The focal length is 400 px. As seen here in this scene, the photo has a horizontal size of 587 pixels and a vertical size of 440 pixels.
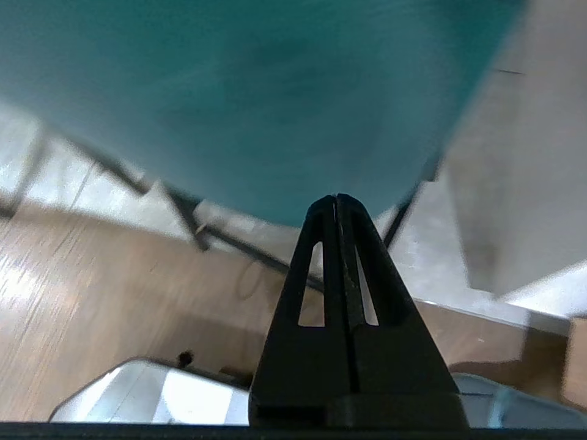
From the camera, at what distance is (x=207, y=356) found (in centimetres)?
82.5

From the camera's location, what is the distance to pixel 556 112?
0.57 m

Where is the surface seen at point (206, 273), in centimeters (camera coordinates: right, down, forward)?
(-19.3, 11.9, 88.7)

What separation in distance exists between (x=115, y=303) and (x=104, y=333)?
0.07m

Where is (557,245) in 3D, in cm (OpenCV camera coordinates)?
(32.5, 3.2, 47.0)

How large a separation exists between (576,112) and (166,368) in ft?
2.23

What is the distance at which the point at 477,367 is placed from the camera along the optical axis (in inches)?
29.57

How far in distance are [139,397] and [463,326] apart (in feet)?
1.99

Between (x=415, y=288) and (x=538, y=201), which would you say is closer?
(x=538, y=201)

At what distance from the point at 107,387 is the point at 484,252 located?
0.74 metres

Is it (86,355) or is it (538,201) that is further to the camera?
(86,355)

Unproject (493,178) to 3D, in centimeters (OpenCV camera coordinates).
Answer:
(45.0, -9.4, 86.7)

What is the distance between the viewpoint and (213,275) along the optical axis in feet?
2.90

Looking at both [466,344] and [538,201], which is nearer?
[538,201]

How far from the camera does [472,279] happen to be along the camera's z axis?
798 millimetres

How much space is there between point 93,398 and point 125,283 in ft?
1.13

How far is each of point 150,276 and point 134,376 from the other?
33.6 centimetres

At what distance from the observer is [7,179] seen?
1.04 metres

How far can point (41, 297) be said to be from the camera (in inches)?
36.31

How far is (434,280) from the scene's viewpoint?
0.81 m

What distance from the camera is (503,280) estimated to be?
65.2 centimetres
